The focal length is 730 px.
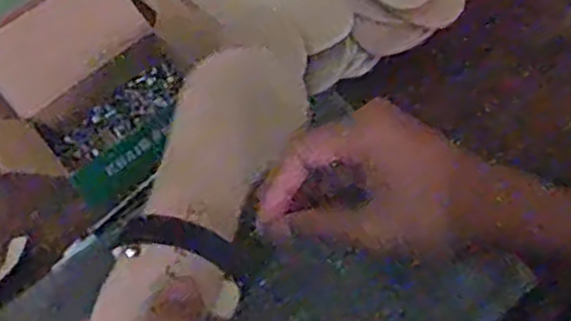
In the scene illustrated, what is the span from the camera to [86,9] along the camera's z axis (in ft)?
1.82

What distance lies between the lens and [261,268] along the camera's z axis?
0.39 m

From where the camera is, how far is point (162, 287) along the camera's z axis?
0.38 m

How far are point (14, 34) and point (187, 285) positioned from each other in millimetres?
266

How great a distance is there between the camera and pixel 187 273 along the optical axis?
38.1 cm

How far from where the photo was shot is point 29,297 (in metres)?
0.51

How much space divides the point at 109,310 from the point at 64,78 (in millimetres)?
249

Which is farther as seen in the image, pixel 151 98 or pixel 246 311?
pixel 151 98

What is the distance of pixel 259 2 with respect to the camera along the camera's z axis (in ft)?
1.96

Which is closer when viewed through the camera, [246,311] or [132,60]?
[246,311]

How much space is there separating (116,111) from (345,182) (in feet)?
0.81

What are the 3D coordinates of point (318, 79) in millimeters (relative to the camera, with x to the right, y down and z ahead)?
(24, -60, 533)

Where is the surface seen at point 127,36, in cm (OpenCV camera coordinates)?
(-12.2, -9.7, 56.8)

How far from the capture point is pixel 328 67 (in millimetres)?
542

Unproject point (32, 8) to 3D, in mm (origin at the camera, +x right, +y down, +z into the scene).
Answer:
(-185, -113, 539)

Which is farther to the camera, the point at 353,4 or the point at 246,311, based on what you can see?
the point at 353,4

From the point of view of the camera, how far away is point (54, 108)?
555 mm

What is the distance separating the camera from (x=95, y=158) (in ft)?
1.84

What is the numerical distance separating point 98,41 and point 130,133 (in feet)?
0.24

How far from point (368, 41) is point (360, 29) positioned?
1.2 cm
